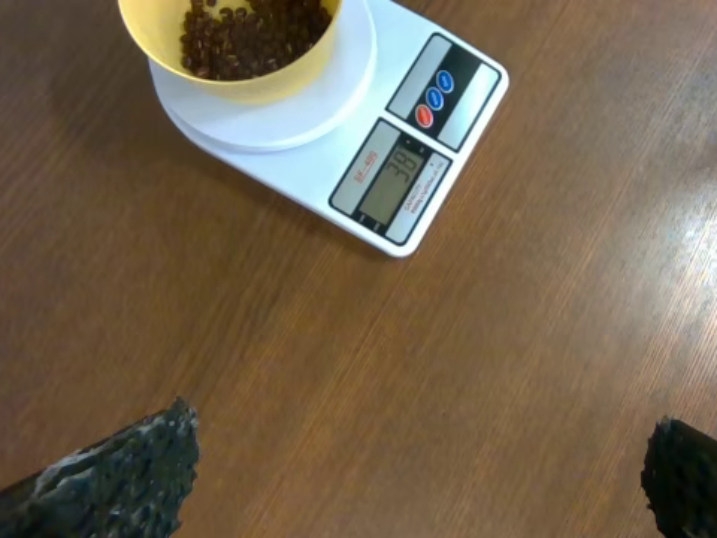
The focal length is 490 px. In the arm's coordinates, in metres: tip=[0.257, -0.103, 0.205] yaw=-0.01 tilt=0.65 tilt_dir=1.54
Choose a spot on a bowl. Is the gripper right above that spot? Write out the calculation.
Bowl: pixel (271, 90)
Where the gripper would land: (421, 388)
Offset right in the picture: about -0.087 m
Offset up in the picture: about 0.163 m
Picture right, in the arm's axes = (cos(yaw), sin(yaw)) = (cos(-0.01), sin(-0.01)) = (1.000, -0.010)
Picture up, in the arm's axes = (-sin(yaw), cos(yaw)) = (0.010, 1.000)
Move = offset right * picture right + offset up * picture up = -0.087 * (1.000, -0.010) + 0.163 * (0.010, 1.000) = (-0.085, 0.164) m
Target = tip + move = (0.257, -0.103) + (-0.085, 0.164) = (0.172, 0.061) m
Length of the move = sqrt((-0.085)^2 + 0.164^2) = 0.185 m
Lined up (within 0.02 m)? 0.185 >= 0.02, so no
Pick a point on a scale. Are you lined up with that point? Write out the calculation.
Scale: pixel (360, 147)
Where the gripper would land: (421, 388)
Offset right in the picture: about -0.042 m
Offset up in the picture: about 0.152 m
Picture right, in the arm's axes = (cos(yaw), sin(yaw)) = (cos(-0.01), sin(-0.01)) = (1.000, -0.010)
Picture up, in the arm's axes = (-sin(yaw), cos(yaw)) = (0.010, 1.000)
Move = offset right * picture right + offset up * picture up = -0.042 * (1.000, -0.010) + 0.152 * (0.010, 1.000) = (-0.040, 0.152) m
Target = tip + move = (0.257, -0.103) + (-0.040, 0.152) = (0.217, 0.049) m
Length of the move = sqrt((-0.040)^2 + 0.152^2) = 0.157 m
Lined up (within 0.02 m)? 0.157 >= 0.02, so no
